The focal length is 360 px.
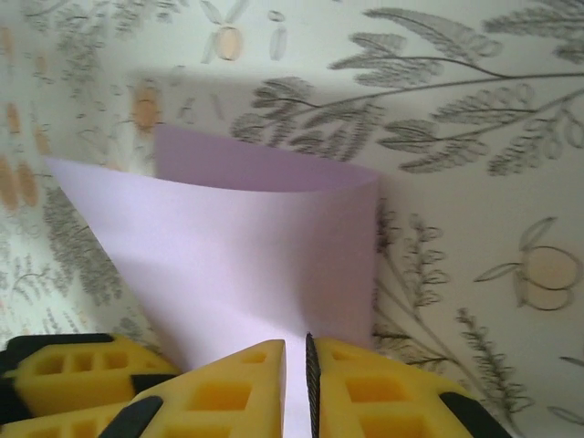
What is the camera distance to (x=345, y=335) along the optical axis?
100 millimetres

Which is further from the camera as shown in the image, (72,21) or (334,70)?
(72,21)

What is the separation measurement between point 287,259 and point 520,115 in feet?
0.215

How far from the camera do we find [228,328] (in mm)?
129

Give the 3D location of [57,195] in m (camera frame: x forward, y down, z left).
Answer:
(0.198, -0.013, 0.134)

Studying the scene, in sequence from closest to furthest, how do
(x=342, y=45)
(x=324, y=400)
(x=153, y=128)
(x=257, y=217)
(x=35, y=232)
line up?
(x=324, y=400) → (x=342, y=45) → (x=257, y=217) → (x=153, y=128) → (x=35, y=232)

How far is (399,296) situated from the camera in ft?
0.293

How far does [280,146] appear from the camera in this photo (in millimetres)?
101

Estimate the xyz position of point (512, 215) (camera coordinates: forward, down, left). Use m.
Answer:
(0.071, -0.001, -0.044)

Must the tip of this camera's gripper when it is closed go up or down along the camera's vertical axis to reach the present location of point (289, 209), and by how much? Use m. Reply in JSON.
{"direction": "up", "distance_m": 0.038}

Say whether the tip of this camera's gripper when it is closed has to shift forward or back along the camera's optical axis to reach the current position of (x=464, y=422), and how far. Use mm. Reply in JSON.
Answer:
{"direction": "back", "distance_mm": 39}

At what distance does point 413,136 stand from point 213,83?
6.5cm

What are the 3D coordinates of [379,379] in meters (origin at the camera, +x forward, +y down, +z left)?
(0.071, 0.032, -0.017)

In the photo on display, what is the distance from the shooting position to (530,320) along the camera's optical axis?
73 mm

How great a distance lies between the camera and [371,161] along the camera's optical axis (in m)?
0.086

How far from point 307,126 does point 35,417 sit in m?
0.149

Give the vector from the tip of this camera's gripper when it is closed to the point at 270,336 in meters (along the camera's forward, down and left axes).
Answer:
(0.023, 0.003, 0.009)

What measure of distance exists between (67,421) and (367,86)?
14.5 cm

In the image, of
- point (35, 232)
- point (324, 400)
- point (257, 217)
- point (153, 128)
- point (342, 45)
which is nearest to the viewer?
point (324, 400)

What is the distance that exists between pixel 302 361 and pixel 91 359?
0.324 feet

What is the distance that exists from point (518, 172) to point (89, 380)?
0.162m

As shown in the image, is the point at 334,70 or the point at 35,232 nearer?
the point at 334,70

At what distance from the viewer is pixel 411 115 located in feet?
0.258

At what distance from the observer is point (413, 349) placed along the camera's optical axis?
0.090 meters

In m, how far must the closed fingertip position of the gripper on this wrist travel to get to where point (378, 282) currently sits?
0.028

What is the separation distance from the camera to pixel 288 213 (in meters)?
0.098

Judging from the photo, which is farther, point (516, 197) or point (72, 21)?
point (72, 21)
